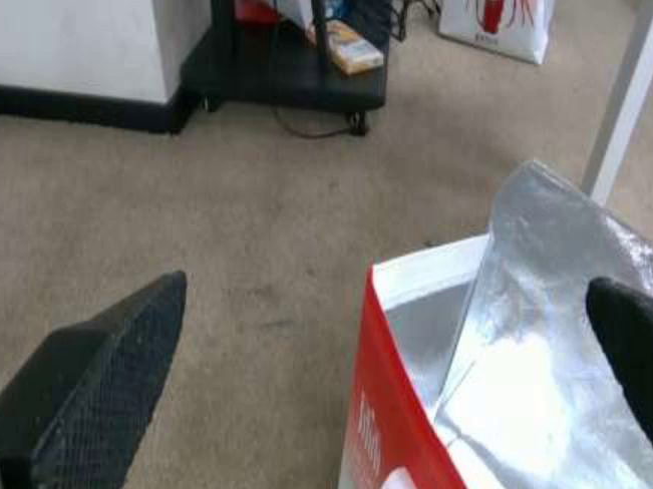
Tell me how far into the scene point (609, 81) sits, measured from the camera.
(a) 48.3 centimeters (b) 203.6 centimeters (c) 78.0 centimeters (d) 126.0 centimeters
(d) 126.0 centimeters
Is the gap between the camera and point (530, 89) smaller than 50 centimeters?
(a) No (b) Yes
(a) No
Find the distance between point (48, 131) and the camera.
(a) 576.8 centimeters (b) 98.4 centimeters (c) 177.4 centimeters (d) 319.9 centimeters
(b) 98.4 centimeters
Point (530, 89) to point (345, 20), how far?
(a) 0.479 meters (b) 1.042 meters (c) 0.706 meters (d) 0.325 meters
(a) 0.479 meters
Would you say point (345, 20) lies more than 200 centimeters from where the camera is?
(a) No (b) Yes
(a) No
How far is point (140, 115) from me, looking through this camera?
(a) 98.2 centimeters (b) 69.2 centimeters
(a) 98.2 centimeters
